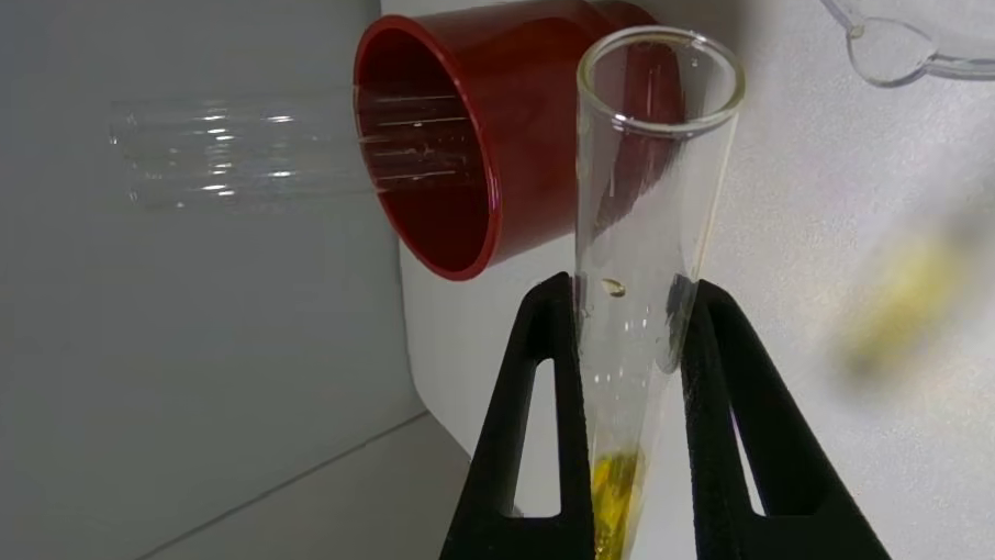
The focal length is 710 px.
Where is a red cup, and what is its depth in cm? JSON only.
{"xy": [491, 55], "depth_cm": 19.9}
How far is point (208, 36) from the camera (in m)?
0.349
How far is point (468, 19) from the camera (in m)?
0.211
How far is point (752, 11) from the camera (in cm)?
21.9
